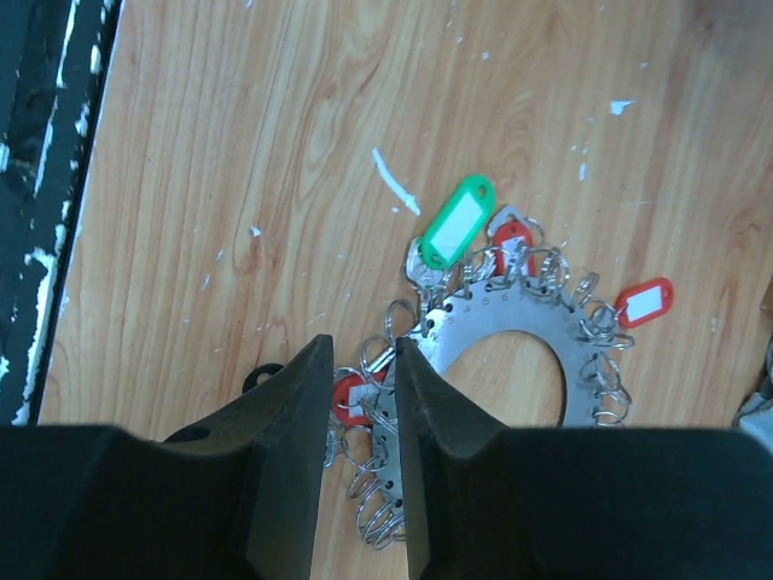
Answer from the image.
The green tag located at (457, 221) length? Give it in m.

It's about 0.050 m long.

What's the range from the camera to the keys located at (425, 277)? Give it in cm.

20.9 cm.

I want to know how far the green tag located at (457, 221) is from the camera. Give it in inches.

8.3 in, roughly.

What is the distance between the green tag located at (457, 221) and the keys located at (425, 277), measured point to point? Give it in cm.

Roughly 2.9 cm in a straight line.

